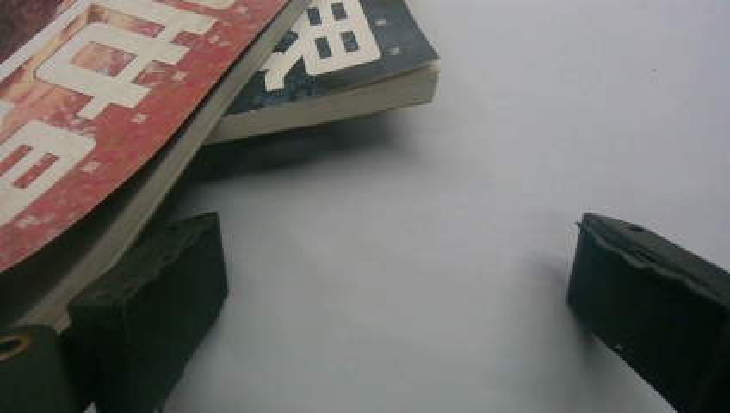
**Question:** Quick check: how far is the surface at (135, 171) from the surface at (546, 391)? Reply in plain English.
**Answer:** Around 4.0 in, point to point.

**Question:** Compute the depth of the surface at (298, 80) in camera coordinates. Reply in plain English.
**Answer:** Close to 3.8 in.

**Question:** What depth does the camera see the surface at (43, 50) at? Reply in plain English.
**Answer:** The camera is 3.6 in from the surface at (43, 50).

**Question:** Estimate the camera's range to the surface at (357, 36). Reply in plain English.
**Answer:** Somewhere near 4.0 in.

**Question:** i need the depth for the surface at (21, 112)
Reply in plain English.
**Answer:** Roughly 3.2 in from the viewpoint.

